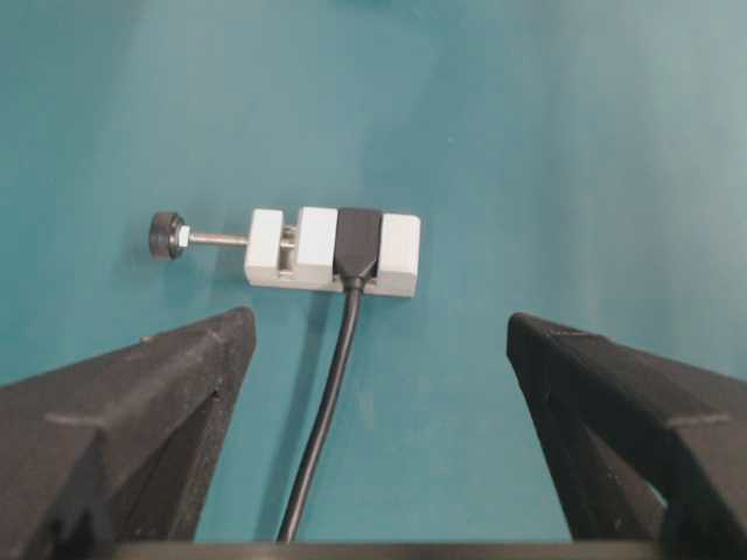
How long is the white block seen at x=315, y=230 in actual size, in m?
0.028m.

